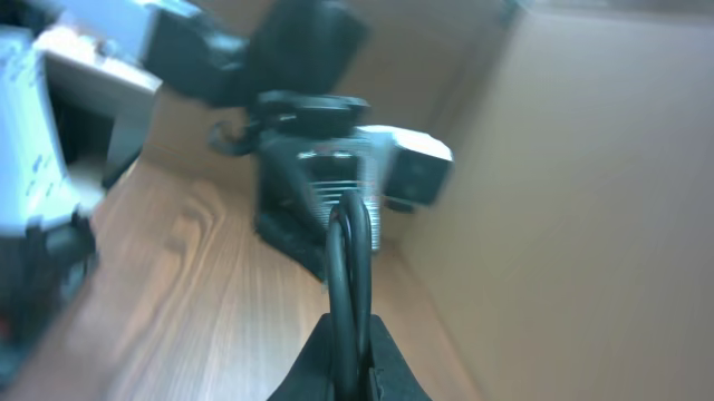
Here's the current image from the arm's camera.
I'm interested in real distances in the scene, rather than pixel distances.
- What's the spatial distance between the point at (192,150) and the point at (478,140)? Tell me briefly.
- ~77.1 cm
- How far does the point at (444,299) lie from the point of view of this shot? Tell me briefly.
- 92.7 cm from the camera.
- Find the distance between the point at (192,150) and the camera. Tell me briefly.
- 94.7 cm or so.
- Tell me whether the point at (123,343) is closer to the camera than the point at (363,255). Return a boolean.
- False
